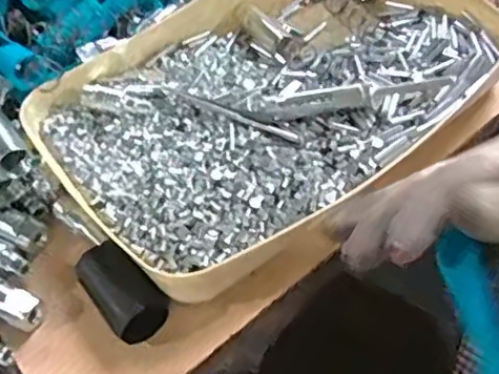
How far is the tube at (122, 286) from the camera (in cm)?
40.6
